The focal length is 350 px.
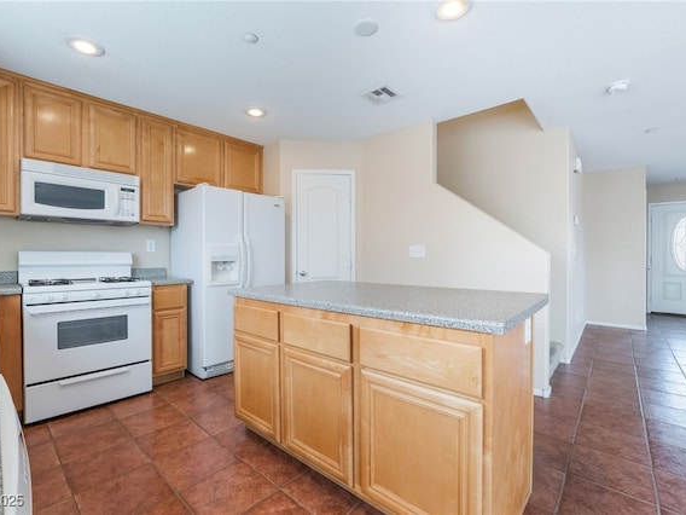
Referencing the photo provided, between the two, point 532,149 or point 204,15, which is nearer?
point 204,15

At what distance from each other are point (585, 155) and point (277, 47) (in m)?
4.19

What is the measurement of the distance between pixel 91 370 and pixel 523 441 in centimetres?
278

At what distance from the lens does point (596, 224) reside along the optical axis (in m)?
5.41

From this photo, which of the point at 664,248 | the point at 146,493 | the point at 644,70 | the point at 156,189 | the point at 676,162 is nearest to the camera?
the point at 146,493

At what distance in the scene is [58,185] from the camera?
255 centimetres

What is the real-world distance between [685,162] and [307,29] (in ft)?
18.7

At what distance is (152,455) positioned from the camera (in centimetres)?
196

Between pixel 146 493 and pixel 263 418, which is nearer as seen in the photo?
pixel 146 493

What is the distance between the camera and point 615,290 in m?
5.30

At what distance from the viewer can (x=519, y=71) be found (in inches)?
94.2

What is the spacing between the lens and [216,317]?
10.4 ft

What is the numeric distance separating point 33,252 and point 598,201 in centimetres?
696

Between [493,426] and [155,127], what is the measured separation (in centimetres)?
346

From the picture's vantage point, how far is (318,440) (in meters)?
1.66

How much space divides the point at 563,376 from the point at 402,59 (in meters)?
3.05

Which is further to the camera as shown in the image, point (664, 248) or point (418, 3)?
point (664, 248)

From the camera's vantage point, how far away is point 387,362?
138 cm

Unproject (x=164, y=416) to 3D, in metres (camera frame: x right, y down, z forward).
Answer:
(-1.25, 1.11, 2.43)

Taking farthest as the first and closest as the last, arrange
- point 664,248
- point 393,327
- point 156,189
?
point 664,248
point 156,189
point 393,327

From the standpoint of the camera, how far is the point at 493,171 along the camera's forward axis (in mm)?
3868

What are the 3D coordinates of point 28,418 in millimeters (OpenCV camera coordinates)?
(-2067, 1059, 2269)

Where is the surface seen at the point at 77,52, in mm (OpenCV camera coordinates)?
(-1676, -1293, 2185)
